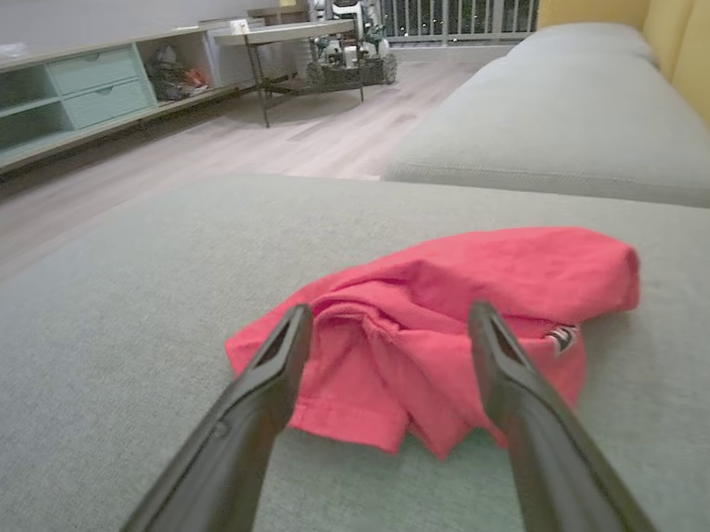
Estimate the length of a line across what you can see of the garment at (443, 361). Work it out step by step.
Actual span ~ 10.0 cm
Endpoints: (419, 244), (460, 441)
Span in pixels = sqrt((460 - 419)**2 + (441 - 244)**2) = 201 px
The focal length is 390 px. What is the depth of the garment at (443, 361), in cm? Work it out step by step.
Distance from the camera = focal length * actual span / span in pixels = 390 * 10.0 / 201 = 19.4 cm
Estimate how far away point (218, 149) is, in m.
1.82
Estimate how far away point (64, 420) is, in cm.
24.1
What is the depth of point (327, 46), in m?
2.63
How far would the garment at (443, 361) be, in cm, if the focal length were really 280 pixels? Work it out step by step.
Distance from the camera = focal length * actual span / span in pixels = 280 * 10.0 / 201 = 13.9 cm
